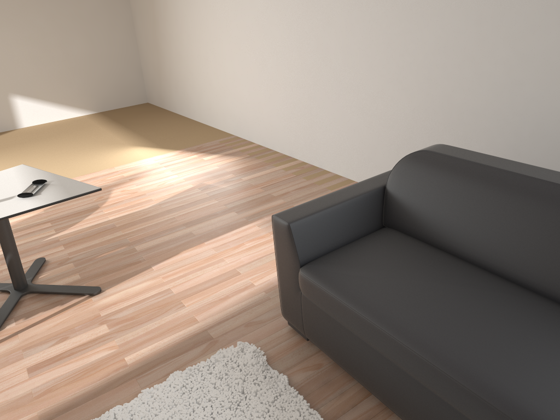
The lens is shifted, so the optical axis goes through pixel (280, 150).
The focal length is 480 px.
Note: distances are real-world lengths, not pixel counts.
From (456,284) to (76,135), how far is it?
19.9 ft

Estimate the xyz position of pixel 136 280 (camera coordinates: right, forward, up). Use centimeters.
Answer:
(-92, 308, -83)

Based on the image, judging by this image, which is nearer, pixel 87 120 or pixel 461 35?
pixel 461 35

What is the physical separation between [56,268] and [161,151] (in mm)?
2531

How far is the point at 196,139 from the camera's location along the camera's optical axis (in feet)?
19.9

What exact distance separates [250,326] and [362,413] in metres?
0.78

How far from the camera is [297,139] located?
4.91 m

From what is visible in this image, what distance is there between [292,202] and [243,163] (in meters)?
1.19

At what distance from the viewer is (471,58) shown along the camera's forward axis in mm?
3043

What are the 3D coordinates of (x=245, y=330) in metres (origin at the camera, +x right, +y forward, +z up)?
(-0.18, 2.53, -0.94)

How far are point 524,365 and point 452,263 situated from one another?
0.60 m

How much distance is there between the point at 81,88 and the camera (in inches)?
313

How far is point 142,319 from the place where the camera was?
269 cm

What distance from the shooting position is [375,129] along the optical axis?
3932 mm

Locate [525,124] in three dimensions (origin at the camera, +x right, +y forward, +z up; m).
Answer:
(1.46, 2.86, 0.15)

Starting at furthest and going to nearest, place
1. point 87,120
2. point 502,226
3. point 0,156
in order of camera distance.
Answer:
1. point 87,120
2. point 0,156
3. point 502,226

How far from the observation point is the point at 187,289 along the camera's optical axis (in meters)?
2.93

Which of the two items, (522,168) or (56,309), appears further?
(56,309)

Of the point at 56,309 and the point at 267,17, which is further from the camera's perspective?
the point at 267,17

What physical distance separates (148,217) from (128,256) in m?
0.62

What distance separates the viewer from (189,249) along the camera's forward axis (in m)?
3.40

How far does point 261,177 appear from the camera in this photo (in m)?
4.61

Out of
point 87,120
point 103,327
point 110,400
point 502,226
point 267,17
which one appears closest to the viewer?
point 502,226
